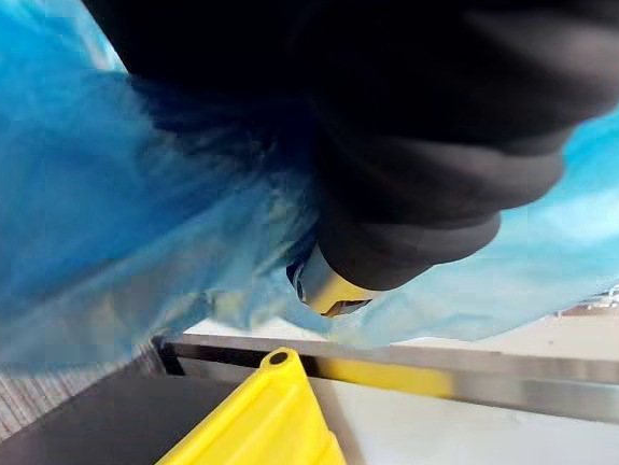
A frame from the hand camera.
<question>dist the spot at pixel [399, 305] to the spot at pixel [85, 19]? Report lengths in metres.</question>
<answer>approx 0.145 metres</answer>
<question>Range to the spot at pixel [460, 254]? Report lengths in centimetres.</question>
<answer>It's about 7.3 centimetres away.</answer>
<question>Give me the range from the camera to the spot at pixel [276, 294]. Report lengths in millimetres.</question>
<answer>The camera is 128 millimetres from the spot at pixel [276, 294].</answer>
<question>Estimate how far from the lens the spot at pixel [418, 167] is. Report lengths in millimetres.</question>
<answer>55 millimetres, roughly.</answer>
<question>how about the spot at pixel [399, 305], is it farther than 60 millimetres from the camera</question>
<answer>yes</answer>
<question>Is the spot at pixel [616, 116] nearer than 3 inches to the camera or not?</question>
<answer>no</answer>
